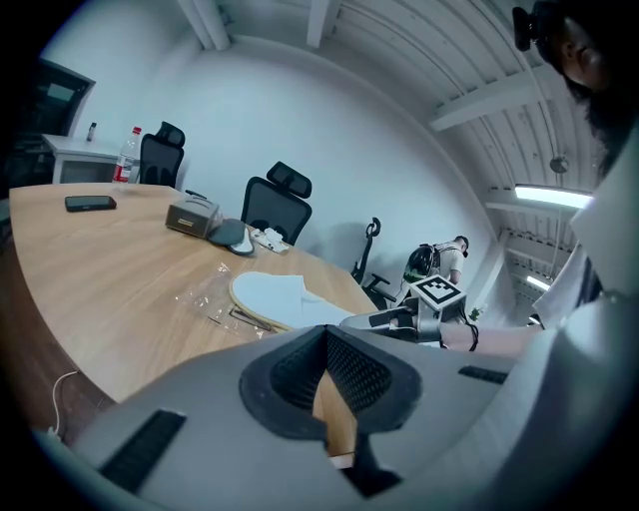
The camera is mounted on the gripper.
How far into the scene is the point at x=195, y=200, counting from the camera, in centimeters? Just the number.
43.1
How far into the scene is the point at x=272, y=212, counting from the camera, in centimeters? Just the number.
104.0
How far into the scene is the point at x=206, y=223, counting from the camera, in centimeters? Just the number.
36.1
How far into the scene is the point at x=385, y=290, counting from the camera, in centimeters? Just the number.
204.5
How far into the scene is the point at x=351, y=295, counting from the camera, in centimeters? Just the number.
58.3
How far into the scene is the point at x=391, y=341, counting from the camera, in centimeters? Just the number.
7.6
